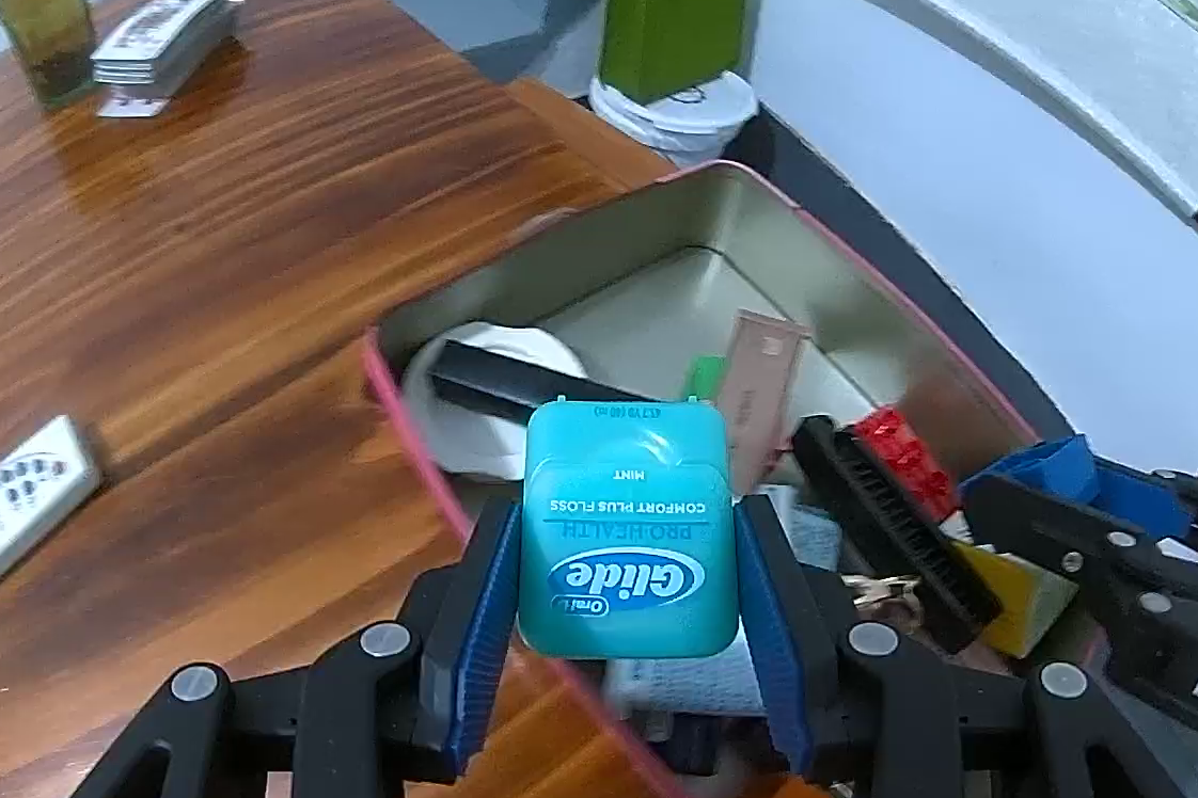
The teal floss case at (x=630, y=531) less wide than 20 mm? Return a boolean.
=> False
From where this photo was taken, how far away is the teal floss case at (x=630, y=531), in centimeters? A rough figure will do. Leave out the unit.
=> 11
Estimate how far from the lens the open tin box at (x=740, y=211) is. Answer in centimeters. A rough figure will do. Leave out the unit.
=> 29
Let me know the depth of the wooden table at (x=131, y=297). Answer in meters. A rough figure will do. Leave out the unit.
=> 0.26
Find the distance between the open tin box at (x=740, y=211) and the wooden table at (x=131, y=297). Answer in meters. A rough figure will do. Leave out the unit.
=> 0.30
